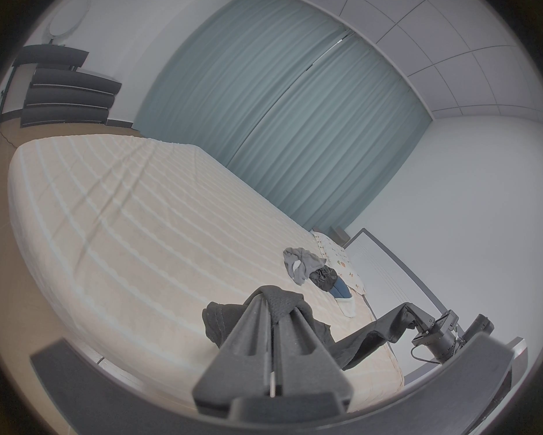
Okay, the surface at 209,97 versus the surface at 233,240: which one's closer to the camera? The surface at 233,240 is the nearer one.
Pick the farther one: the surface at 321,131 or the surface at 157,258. The surface at 321,131 lies farther out.
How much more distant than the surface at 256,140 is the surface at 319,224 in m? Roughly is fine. Looks like 0.3 m.
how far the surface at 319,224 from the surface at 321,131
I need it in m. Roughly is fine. About 1.1 m, straight-line.
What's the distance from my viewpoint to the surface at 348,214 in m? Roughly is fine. Approximately 1.9 m.
